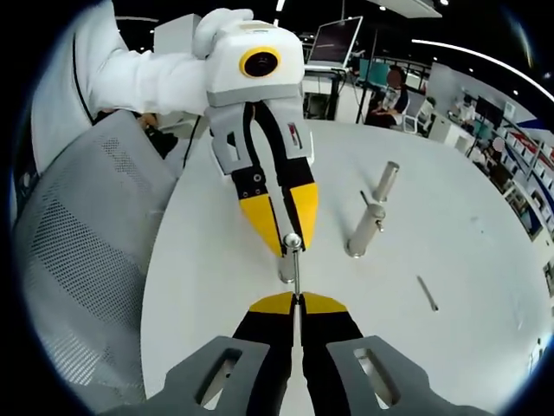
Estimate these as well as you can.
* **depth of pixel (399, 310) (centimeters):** 15
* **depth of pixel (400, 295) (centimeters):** 16
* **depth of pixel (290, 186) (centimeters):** 13
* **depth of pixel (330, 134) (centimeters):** 43
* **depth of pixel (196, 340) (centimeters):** 12
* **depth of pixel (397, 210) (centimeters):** 25
